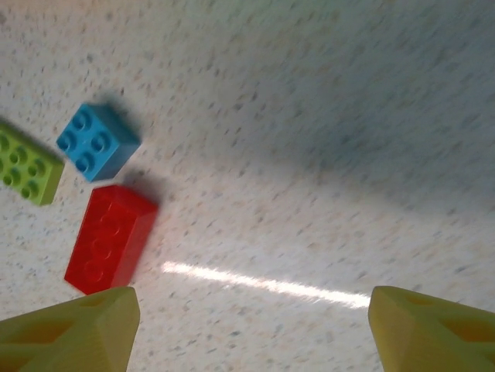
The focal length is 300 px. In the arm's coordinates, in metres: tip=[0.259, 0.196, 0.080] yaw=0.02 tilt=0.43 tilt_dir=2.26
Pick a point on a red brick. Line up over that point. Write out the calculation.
Red brick: pixel (110, 236)
Spot straight below the gripper: (289, 237)
Error right in the image ≈ -0.096 m
Error up in the image ≈ -0.001 m
Image right, in the arm's axes = (cos(yaw), sin(yaw)) = (cos(0.02), sin(0.02)) = (1.000, 0.020)
Image up, in the arm's axes = (-sin(yaw), cos(yaw)) = (-0.020, 1.000)
Move = error right * image right + error up * image up = -0.096 * (1.000, 0.020) + (-0.001) * (-0.020, 1.000) = (-0.096, -0.003) m
New position = tip + move = (0.259, 0.196) + (-0.096, -0.003) = (0.163, 0.193) m
Length of the move = sqrt((-0.096)^2 + (-0.003)^2) = 0.096 m
Lined up to begin with (within 0.02 m)? 0.096 >= 0.02, so no
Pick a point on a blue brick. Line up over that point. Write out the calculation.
Blue brick: pixel (97, 141)
Spot straight below the gripper: (289, 237)
Error right in the image ≈ -0.100 m
Error up in the image ≈ 0.052 m
Image right, in the arm's axes = (cos(yaw), sin(yaw)) = (cos(0.02), sin(0.02)) = (1.000, 0.020)
Image up, in the arm's axes = (-sin(yaw), cos(yaw)) = (-0.020, 1.000)
Move = error right * image right + error up * image up = -0.100 * (1.000, 0.020) + 0.052 * (-0.020, 1.000) = (-0.101, 0.050) m
New position = tip + move = (0.259, 0.196) + (-0.101, 0.050) = (0.158, 0.246) m
Length of the move = sqrt((-0.101)^2 + 0.050^2) = 0.113 m
Lined up to begin with (within 0.02 m)? 0.113 >= 0.02, so no
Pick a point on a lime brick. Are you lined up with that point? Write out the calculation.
Lime brick: pixel (27, 167)
Spot straight below the gripper: (289, 237)
Error right in the image ≈ -0.163 m
Error up in the image ≈ 0.037 m
Image right, in the arm's axes = (cos(yaw), sin(yaw)) = (cos(0.02), sin(0.02)) = (1.000, 0.020)
Image up, in the arm's axes = (-sin(yaw), cos(yaw)) = (-0.020, 1.000)
Move = error right * image right + error up * image up = -0.163 * (1.000, 0.020) + 0.037 * (-0.020, 1.000) = (-0.164, 0.034) m
New position = tip + move = (0.259, 0.196) + (-0.164, 0.034) = (0.095, 0.230) m
Length of the move = sqrt((-0.164)^2 + 0.034^2) = 0.167 m
Lined up (within 0.02 m)? 0.167 >= 0.02, so no
